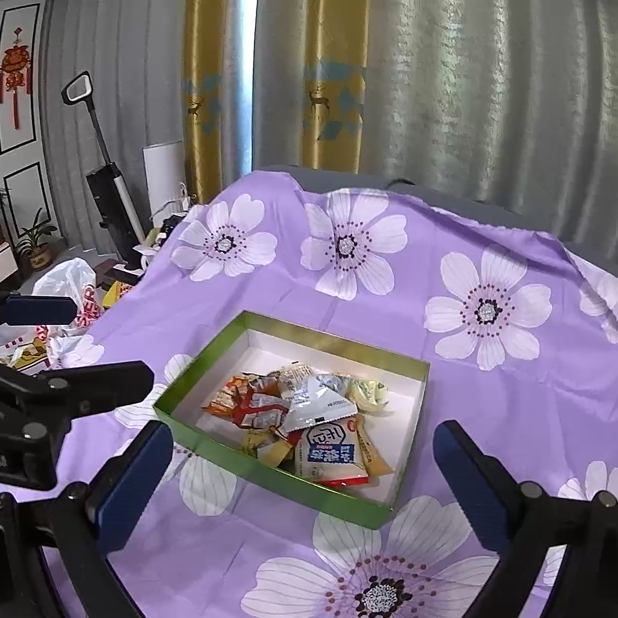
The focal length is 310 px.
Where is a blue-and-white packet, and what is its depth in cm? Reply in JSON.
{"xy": [330, 452], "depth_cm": 30.0}
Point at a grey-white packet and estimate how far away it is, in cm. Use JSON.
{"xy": [317, 401], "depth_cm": 31.7}
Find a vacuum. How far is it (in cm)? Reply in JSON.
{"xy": [111, 174], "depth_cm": 102.2}
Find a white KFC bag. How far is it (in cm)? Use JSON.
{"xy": [72, 279], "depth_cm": 68.6}
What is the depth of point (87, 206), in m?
1.492
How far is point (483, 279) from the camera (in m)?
0.494
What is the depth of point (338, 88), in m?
0.747
